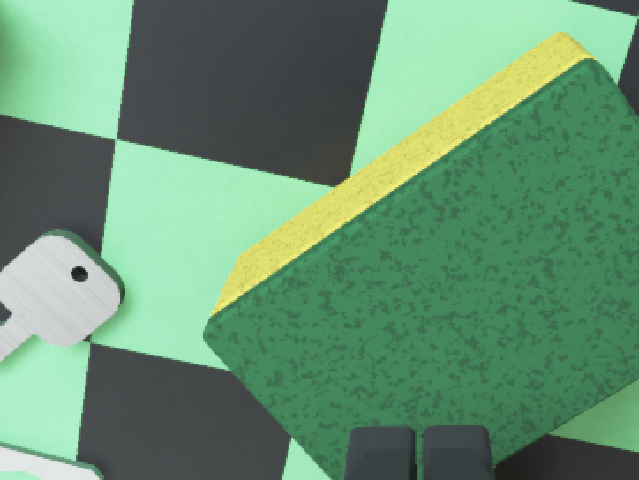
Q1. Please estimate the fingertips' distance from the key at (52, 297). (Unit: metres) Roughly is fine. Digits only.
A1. 0.11

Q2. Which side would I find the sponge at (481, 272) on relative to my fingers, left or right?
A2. right

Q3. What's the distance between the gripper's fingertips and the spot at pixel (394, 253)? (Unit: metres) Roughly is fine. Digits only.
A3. 0.04

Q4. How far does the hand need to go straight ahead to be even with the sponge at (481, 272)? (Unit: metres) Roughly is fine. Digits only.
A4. 0.04

